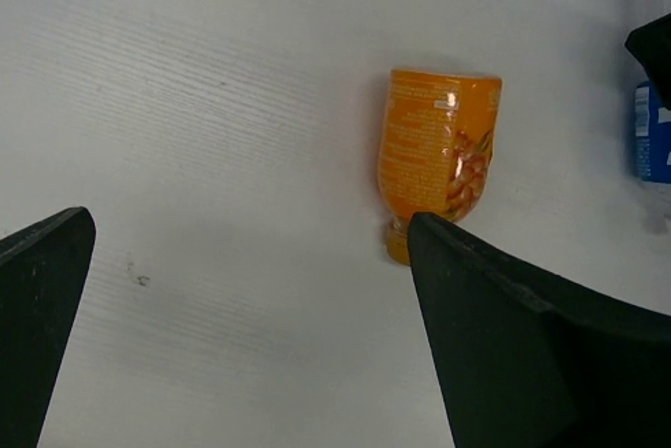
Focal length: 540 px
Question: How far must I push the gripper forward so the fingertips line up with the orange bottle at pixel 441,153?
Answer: 10.4 centimetres

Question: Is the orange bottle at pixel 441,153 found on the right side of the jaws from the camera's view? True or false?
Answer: True

